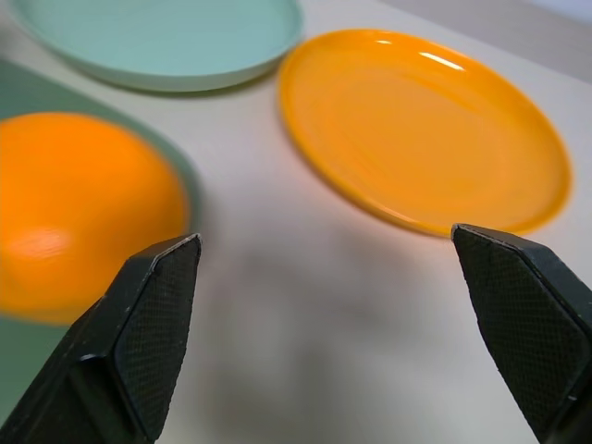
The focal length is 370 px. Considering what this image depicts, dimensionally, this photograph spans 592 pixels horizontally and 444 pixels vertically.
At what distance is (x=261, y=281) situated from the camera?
0.534 feet

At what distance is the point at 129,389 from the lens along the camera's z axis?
0.199ft

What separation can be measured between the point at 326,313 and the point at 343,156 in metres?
0.103

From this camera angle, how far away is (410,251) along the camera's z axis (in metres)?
0.193

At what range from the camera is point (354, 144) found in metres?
0.232

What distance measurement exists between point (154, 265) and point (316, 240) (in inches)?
4.70

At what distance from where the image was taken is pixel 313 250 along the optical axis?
181 mm

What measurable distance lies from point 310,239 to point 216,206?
1.96 inches

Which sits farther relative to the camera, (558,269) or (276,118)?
(276,118)

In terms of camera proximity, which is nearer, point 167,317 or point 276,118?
point 167,317

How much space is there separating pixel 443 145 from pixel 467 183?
0.117 feet

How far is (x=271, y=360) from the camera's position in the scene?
0.140 metres

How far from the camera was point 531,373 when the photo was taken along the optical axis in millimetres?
70

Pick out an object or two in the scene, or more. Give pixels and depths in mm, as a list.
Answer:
- orange fruit [74,204]: 108 mm

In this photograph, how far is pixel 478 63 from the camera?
0.961 feet

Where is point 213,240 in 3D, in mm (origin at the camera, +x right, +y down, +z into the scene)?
(-36, 9, 171)

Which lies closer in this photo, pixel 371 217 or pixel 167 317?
pixel 167 317

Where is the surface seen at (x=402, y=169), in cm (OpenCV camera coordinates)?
(7.0, -3.2, 22.9)
